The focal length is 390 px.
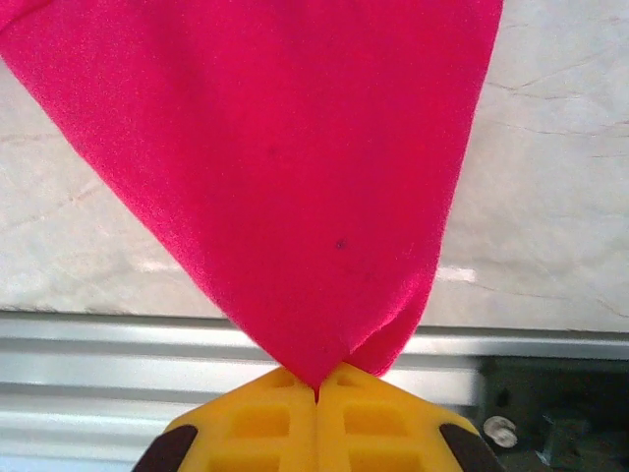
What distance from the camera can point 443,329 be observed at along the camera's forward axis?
19.7cm

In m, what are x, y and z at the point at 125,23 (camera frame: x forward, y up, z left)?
(0.164, 0.092, 0.079)

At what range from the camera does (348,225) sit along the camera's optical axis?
7.02 inches

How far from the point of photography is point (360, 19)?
0.510 feet

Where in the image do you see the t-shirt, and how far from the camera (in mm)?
(275, 166), 174 mm

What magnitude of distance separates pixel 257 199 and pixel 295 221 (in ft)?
0.067

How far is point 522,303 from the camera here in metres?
0.189

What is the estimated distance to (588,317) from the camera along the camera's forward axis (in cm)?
18.8

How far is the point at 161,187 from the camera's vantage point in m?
0.181

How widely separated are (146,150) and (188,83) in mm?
36

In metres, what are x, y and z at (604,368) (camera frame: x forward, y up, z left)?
(0.187, -0.064, -0.144)

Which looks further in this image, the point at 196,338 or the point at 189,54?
the point at 196,338

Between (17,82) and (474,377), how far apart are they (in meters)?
0.272

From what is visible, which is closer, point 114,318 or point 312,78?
point 312,78

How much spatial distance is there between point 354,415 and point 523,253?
0.149 m

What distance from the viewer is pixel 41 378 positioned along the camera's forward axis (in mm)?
223

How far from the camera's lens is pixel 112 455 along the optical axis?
23.2 centimetres
